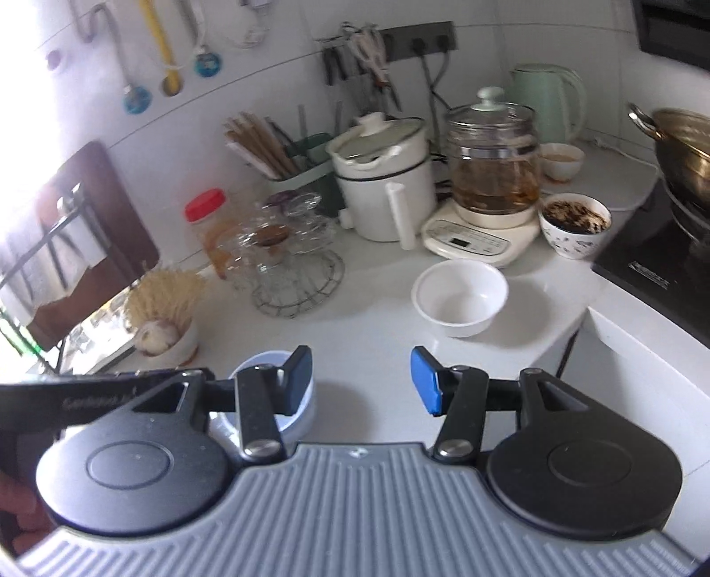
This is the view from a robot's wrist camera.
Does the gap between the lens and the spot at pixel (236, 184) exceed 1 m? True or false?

false

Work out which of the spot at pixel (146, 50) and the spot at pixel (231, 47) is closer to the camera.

spot at pixel (146, 50)

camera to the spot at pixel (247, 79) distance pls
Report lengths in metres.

0.555

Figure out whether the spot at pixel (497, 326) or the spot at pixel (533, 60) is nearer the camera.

spot at pixel (497, 326)

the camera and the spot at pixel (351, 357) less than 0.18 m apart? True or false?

false

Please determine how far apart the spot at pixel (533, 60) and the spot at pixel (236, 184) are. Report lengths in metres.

0.912

